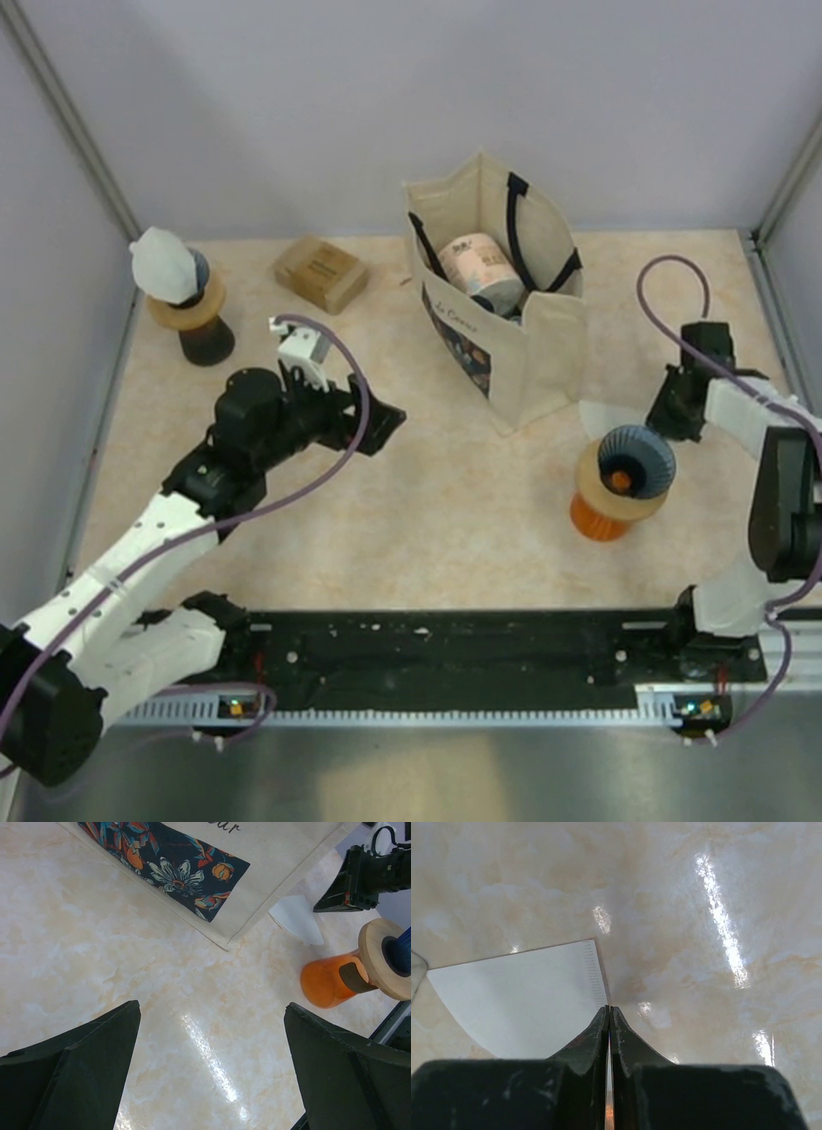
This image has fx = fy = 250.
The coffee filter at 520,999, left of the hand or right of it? left
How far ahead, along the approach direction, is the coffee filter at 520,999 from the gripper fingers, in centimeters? 1.5
